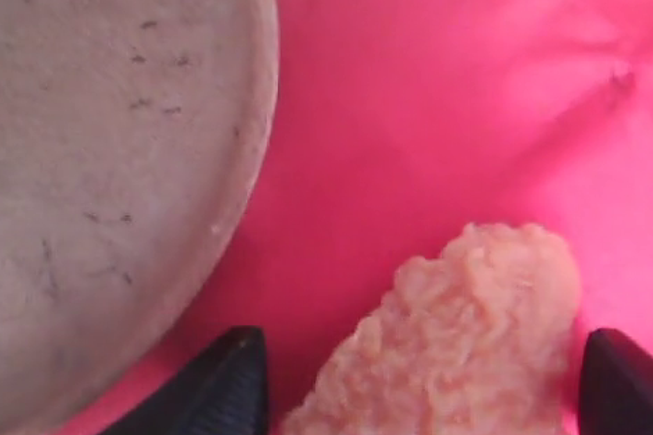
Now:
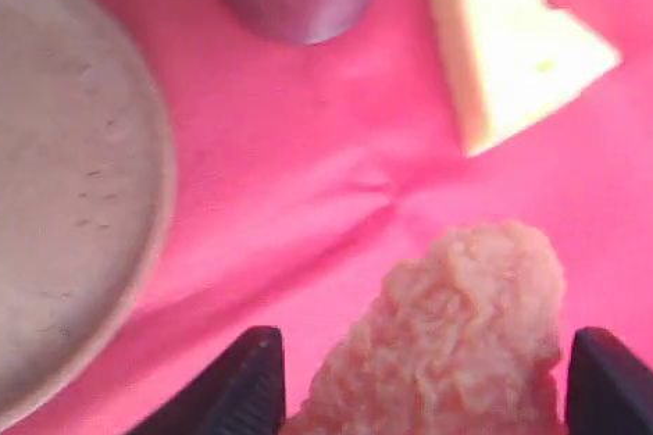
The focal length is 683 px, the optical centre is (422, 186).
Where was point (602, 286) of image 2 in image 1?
out of view
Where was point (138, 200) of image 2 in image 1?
[222, 68]
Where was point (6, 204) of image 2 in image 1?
[18, 76]
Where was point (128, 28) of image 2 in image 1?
out of view
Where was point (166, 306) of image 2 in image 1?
[274, 238]
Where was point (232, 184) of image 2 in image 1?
[367, 42]
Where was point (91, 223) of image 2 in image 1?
[151, 105]
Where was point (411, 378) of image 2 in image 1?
moved
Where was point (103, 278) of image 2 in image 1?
[176, 195]
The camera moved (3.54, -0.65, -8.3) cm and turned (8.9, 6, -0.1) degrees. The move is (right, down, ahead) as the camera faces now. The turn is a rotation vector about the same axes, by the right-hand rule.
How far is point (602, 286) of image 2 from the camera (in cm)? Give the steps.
Match in image 1: out of view, so can't triangulate
Estimated depth: about 23.0 cm
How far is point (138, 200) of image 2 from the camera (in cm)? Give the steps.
Match in image 1: (222, 68)
Lens distortion: small
Without the rotation = (222, 68) rotated by (-8.9, -6, 0.1) degrees = (145, 173)
Shift in y = 173 - 200 = -27 px
Pixels from centre = 173 - 186 = -13 px
Depth = (focal length * move down - pixels from centre * move ahead) / shift = (683 * (-0.65) - (-13) * (-8.3)) / (-27) = (-443.95 - 107.9) / (-27) = -551.85 / (-27) = 20.4 cm
